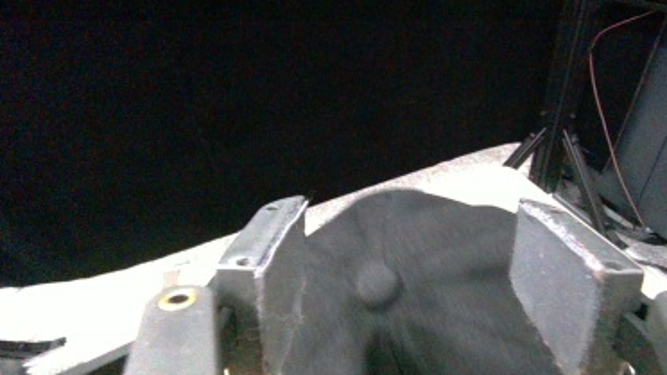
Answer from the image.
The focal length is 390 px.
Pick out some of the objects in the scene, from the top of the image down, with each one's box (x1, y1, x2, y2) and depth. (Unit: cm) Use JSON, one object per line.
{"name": "black plastic part", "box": [504, 127, 547, 169], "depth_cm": 140.3}
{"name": "black plastic part", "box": [563, 131, 606, 235], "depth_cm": 138.7}

